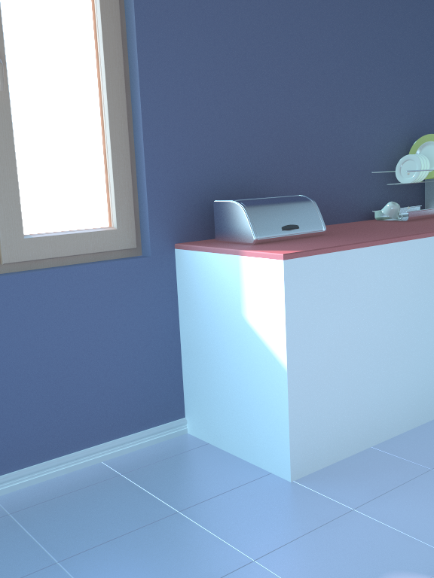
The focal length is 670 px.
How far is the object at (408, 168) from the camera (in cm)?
311.4
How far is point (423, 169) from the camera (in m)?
3.126
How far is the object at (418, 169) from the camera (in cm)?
313.0
